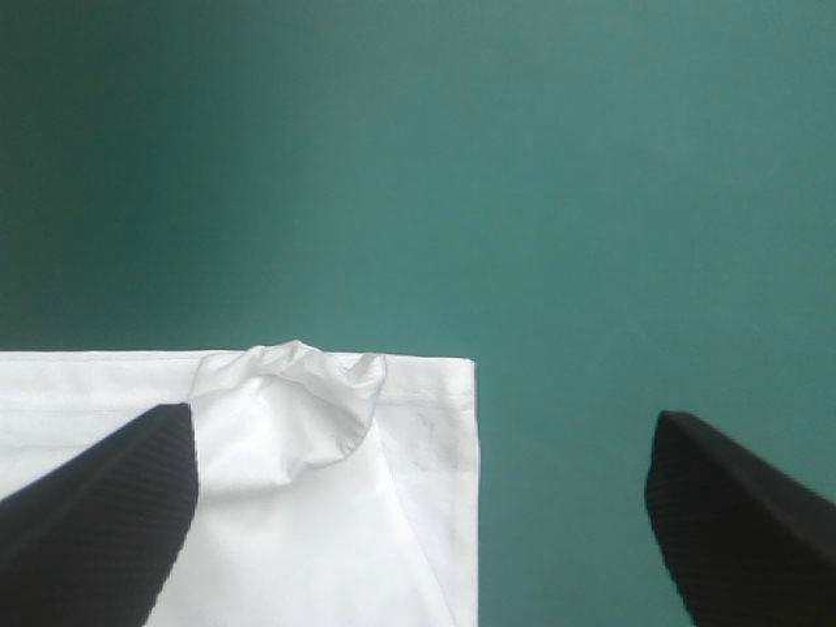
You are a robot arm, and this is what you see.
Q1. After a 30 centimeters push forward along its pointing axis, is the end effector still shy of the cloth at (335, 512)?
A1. no

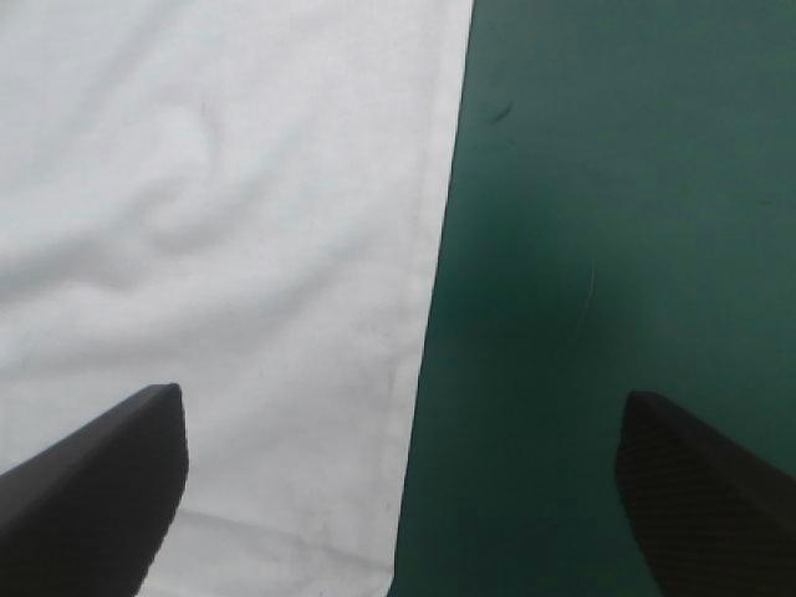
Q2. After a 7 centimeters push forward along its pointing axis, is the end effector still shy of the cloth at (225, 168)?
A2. yes

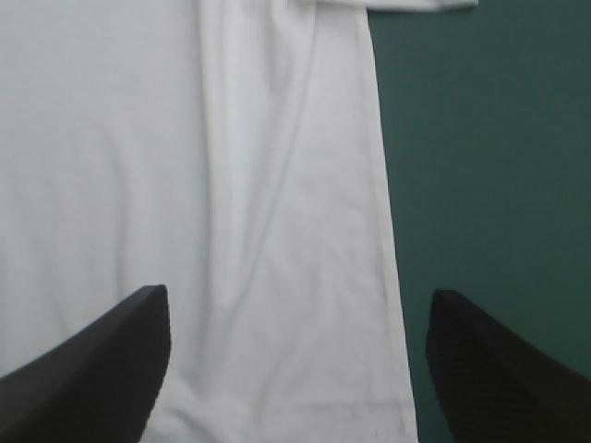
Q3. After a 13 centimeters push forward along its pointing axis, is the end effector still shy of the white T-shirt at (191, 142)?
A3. yes

